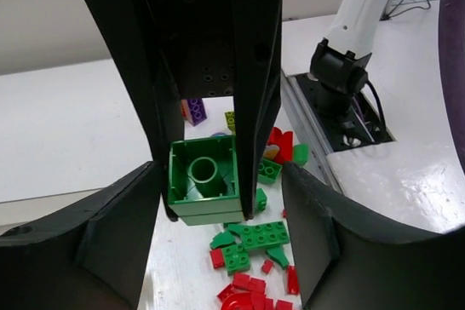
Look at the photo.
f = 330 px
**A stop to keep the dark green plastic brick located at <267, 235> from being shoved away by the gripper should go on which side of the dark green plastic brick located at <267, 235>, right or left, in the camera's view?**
right

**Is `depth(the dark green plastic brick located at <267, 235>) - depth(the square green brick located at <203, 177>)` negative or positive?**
positive

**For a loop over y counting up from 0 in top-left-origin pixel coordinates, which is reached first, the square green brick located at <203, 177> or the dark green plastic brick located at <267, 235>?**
the square green brick

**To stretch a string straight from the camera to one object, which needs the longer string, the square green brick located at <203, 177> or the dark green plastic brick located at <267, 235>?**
the dark green plastic brick

